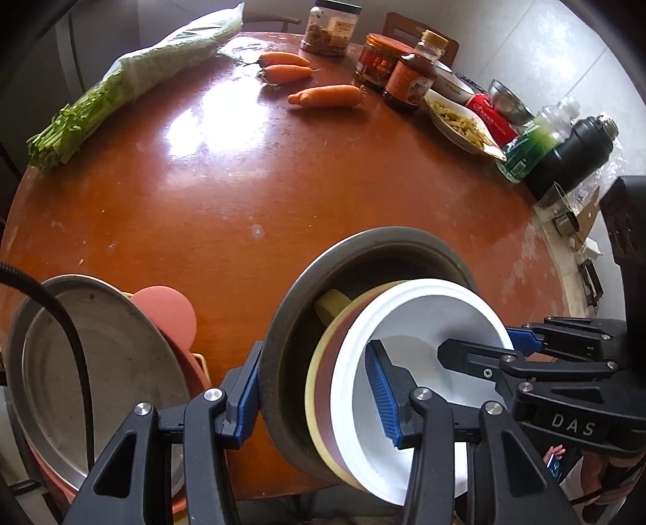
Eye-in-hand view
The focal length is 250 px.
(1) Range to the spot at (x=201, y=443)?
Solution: 5.3 cm.
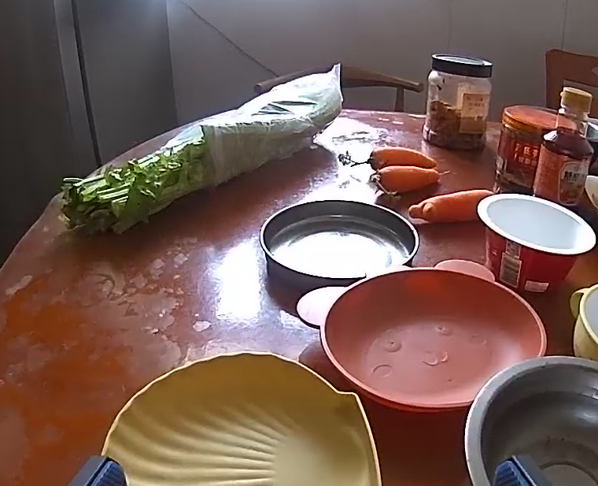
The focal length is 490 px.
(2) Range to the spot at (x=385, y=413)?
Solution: 27.8 cm.
